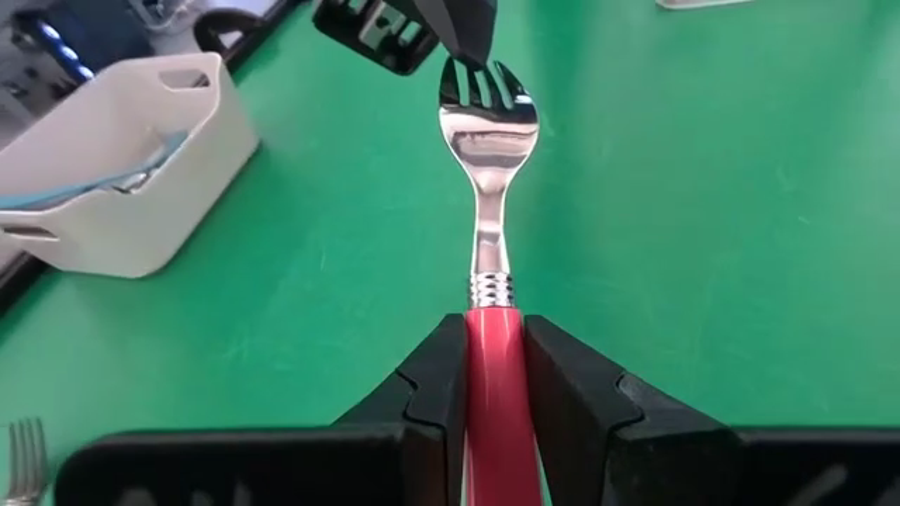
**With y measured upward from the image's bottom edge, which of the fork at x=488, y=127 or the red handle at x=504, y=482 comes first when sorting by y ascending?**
the red handle

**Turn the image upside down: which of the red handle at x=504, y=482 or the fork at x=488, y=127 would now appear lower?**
the fork

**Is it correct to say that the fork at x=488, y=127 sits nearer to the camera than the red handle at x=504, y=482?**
no

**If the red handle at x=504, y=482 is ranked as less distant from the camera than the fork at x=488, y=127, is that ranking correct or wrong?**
correct

